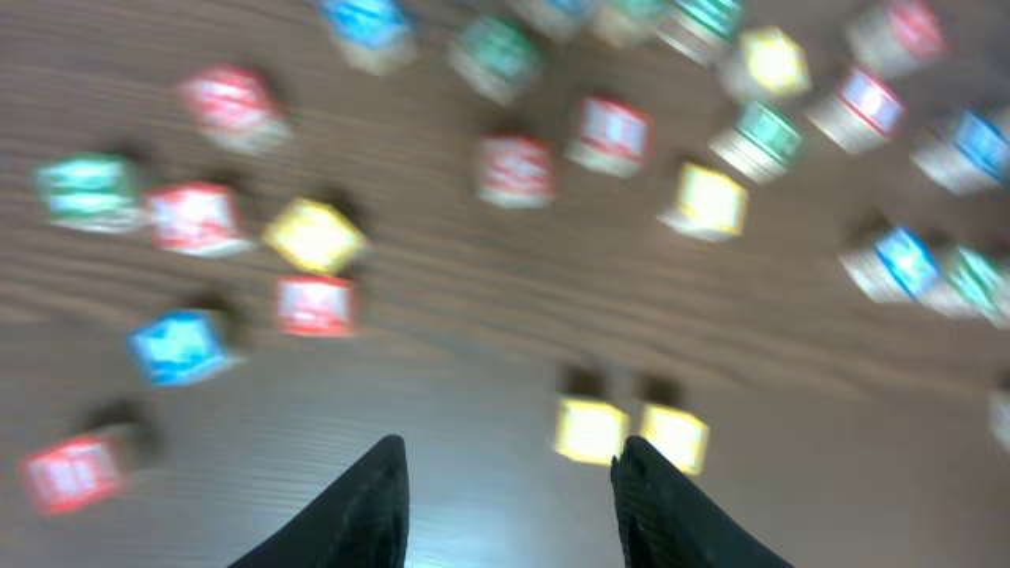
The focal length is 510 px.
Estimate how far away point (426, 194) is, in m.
0.310
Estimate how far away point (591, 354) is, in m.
0.318
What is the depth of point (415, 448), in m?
0.300
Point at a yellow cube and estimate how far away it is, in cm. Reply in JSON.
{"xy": [591, 420], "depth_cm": 28.4}
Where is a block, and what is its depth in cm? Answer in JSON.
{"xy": [310, 234], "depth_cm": 27.0}
